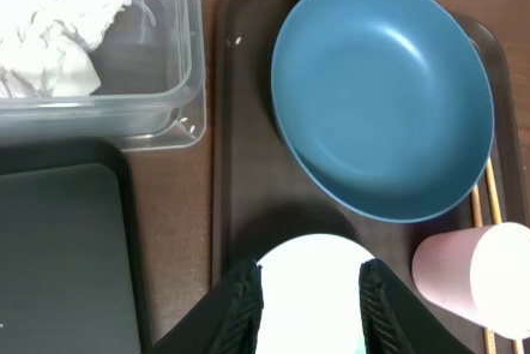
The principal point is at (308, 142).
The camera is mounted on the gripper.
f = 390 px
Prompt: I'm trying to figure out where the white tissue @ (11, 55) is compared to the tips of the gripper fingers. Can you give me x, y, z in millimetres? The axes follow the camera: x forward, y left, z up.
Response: (145, 185, 87)

